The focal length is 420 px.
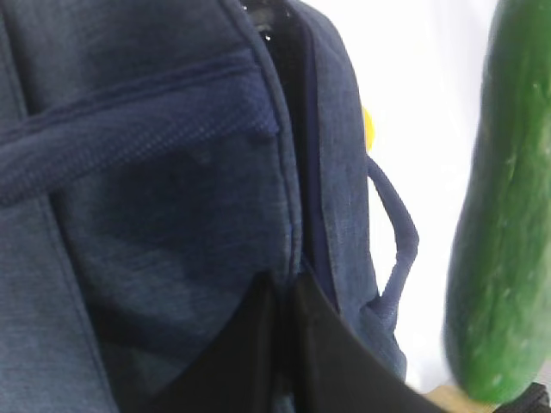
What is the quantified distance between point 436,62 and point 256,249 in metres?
0.473

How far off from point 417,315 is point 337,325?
0.443 metres

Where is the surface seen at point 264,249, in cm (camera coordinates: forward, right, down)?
(10.7, -0.3, 1.5)

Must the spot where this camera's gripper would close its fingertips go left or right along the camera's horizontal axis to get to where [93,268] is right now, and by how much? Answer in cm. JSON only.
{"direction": "left", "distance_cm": 5.0}

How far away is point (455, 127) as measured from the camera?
1.728 feet

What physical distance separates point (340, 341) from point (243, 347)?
0.061 feet

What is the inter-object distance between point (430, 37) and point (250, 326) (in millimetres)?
498

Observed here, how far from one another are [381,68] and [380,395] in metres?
0.429

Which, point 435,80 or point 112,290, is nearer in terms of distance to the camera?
point 112,290

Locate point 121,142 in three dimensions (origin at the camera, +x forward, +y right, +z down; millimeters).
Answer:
(96, -35, -11)

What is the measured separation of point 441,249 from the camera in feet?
1.686

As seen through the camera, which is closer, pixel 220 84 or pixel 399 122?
pixel 220 84

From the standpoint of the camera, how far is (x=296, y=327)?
0.089 meters

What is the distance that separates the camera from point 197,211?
0.347 ft

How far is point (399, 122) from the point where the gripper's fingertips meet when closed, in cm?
38.8

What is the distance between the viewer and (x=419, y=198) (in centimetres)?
49.2

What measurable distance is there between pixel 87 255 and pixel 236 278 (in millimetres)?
39

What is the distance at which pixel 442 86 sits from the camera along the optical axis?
1.672 feet

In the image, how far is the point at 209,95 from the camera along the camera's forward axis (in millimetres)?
94

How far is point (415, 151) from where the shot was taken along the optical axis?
48.6cm

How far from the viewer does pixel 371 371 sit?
72 mm

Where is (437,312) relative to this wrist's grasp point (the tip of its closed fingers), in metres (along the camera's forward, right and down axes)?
(0.388, 0.190, 0.108)

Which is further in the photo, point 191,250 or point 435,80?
point 435,80

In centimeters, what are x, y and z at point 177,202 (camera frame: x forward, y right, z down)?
(10.5, -2.4, 0.3)

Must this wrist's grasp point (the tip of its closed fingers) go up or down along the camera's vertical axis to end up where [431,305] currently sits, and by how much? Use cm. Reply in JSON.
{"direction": "down", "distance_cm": 9.8}
